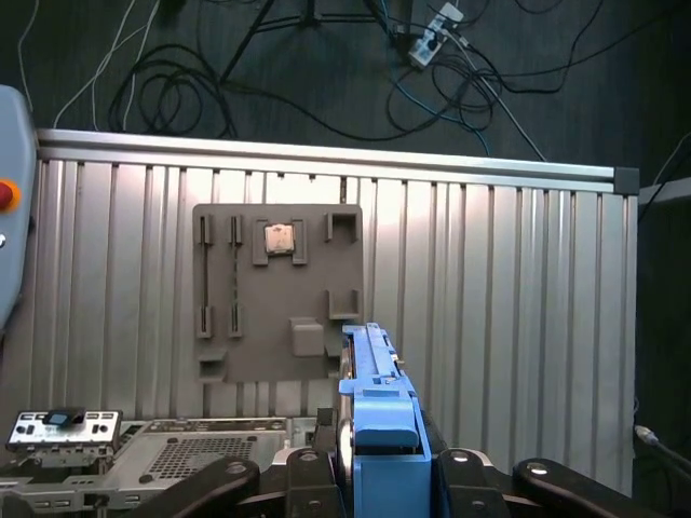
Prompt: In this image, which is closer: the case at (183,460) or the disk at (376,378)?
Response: The disk.

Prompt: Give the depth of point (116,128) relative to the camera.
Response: 133.0cm.

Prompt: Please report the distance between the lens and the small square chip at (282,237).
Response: 51.8cm.

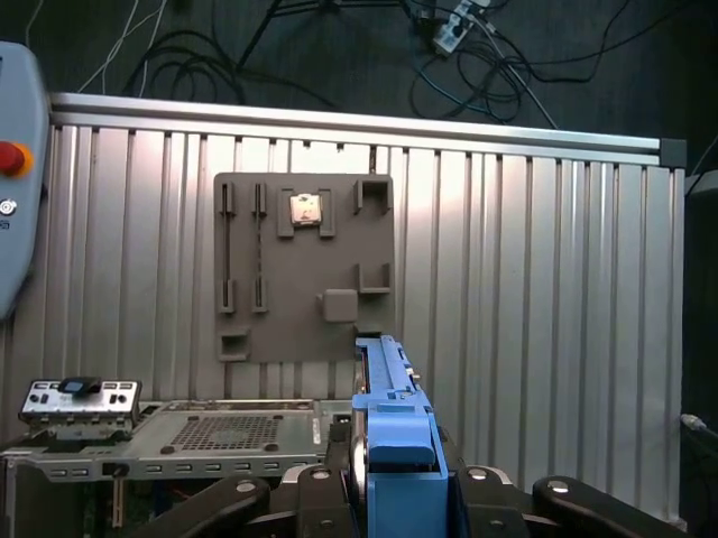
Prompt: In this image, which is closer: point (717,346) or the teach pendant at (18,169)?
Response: The teach pendant at (18,169).

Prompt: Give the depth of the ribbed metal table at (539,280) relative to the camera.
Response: 55.6cm.

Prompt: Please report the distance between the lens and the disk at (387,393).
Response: 14.2cm.

